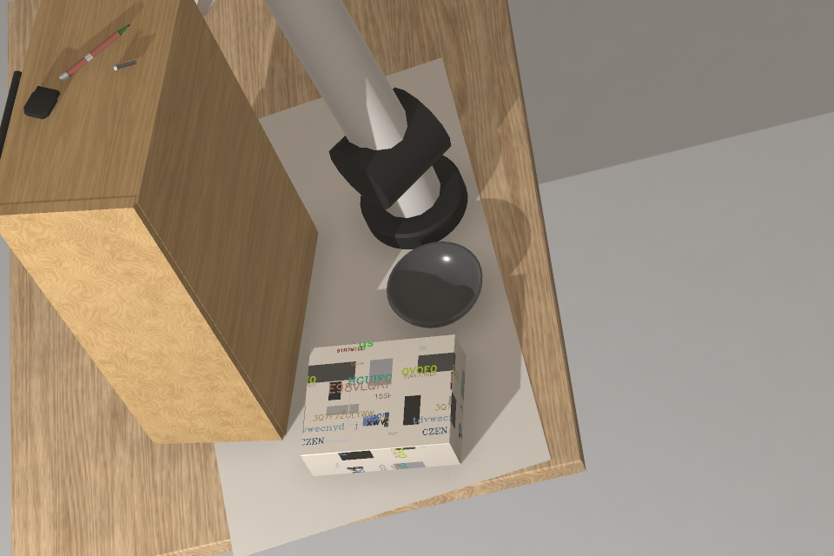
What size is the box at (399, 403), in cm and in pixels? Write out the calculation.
True size ≈ 19.9 cm
Edges: (305, 411), (463, 398)
Size in the image = √((463 - 305)² + (411 - 398)²) = 159 px
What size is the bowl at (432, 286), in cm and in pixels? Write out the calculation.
True size ≈ 12.5 cm
Edges: (401, 318), (469, 250)
Size in the image = √((469 - 401)² + (318 - 250)²) = 96 px
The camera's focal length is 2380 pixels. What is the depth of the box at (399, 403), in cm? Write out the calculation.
Distance from the camera = focal length · true size / size in the image = 2380 · 19.9 / 159 = 297.9 cm
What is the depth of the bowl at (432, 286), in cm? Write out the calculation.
Distance from the camera = focal length · true size / size in the image = 2380 · 12.5 / 96 = 309.9 cm
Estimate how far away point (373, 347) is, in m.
3.00
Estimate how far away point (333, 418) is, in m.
2.96
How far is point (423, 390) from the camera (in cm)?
294.6
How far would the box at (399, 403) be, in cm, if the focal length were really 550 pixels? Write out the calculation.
Distance from the camera = focal length · true size / size in the image = 550 · 19.9 / 159 = 68.8 cm
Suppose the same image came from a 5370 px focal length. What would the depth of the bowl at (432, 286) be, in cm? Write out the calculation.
Distance from the camera = focal length · true size / size in the image = 5370 · 12.5 / 96 = 699.2 cm
